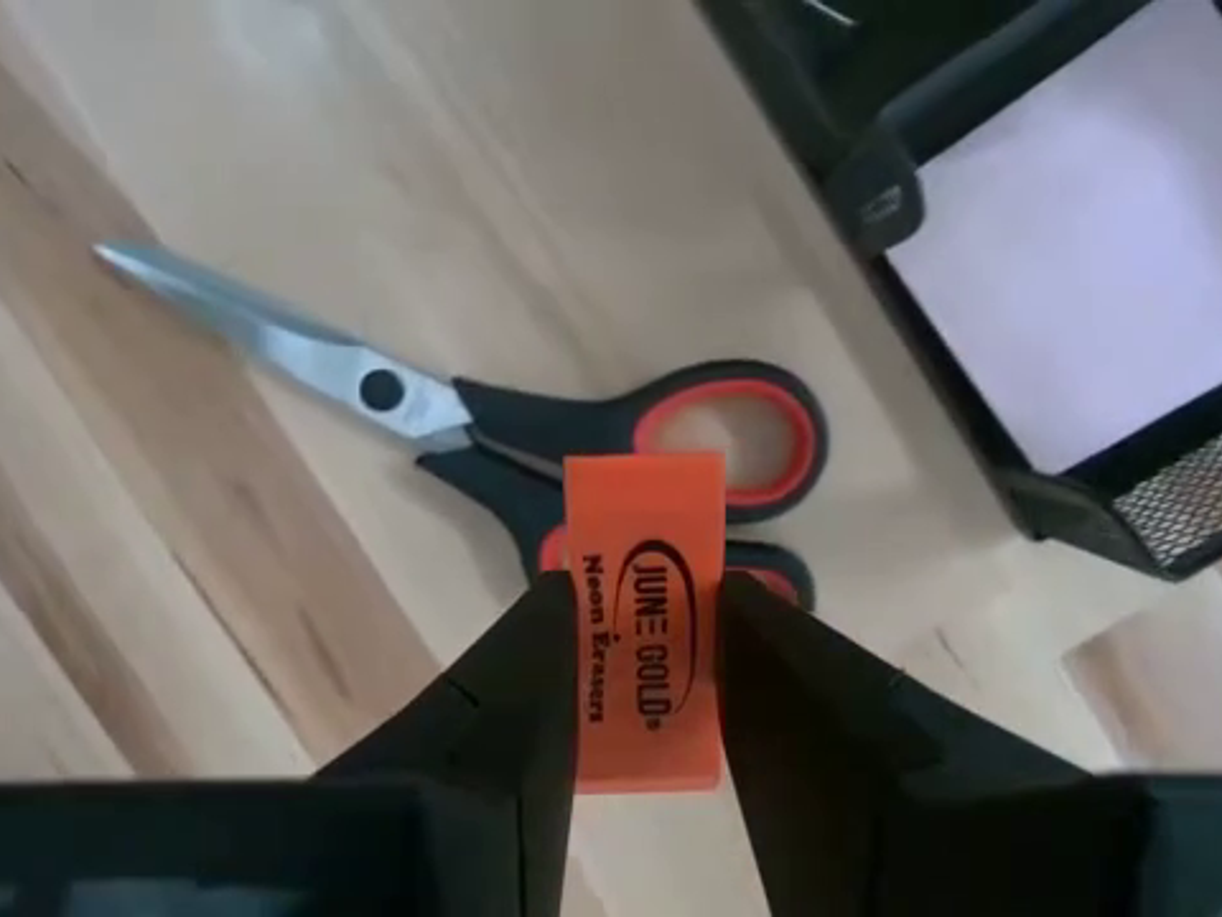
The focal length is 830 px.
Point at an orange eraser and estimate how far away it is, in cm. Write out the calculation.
Pixel: (640, 632)
Opposite edges: (644, 454), (644, 790)
Size in pixels = 790 - 454 = 336 px
True size: about 4.2 cm
Depth = focal length * true size / size in pixels = 830 * 4.2 / 336 = 10.4 cm
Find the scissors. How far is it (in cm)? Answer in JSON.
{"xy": [512, 436], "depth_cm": 19.6}
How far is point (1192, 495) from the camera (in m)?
0.158
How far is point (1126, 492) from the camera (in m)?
0.162
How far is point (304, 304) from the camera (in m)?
0.201
